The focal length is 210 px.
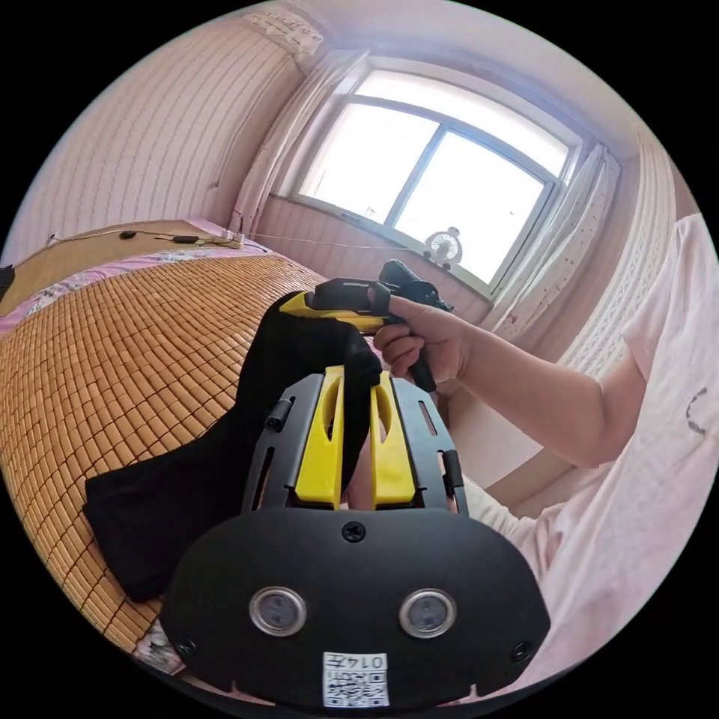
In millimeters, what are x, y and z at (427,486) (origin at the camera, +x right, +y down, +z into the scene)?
(22, 40, 63)

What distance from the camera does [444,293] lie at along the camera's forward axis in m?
1.63

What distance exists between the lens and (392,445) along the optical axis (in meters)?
0.08

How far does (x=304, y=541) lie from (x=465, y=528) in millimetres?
44

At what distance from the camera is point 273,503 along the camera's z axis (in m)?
0.06

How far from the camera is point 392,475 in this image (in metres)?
0.07

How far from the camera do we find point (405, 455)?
74mm

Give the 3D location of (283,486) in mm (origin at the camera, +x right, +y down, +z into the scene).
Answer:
(-26, 40, 61)

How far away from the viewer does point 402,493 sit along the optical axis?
6.1 cm

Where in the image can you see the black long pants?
(187, 465)

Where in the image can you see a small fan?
[443, 245]

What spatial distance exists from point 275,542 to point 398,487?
0.04m

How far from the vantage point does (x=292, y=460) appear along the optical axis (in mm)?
69

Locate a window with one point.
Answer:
[434,179]

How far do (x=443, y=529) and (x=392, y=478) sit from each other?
0.03 metres

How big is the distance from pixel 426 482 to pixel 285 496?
0.155ft

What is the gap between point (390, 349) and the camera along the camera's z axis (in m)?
0.21
